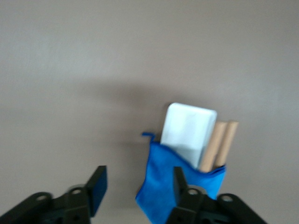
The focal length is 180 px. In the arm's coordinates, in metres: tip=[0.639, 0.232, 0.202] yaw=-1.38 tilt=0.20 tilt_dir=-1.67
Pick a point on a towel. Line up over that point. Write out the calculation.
Towel: pixel (163, 191)
Where the gripper would land: (126, 130)
Offset right in the picture ≈ 0.063 m
Offset up in the picture ≈ -0.108 m
Picture right, in the arm's axes = (cos(yaw), sin(yaw)) = (cos(-1.38), sin(-1.38)) = (0.190, -0.982)
Picture up, in the arm's axes = (-sin(yaw), cos(yaw)) = (0.982, 0.190)
Move = offset right × picture right + offset up × picture up = 0.063 × (0.190, -0.982) + (-0.108) × (0.982, 0.190) = (-0.094, -0.082) m
Goal = tip + move = (0.639, 0.232) + (-0.094, -0.082) = (0.545, 0.150) m
Length of the move = √((-0.094)² + (-0.082)²) = 0.125 m
Lined up before moving (within 0.02 m)? 0.125 ≥ 0.02, so no
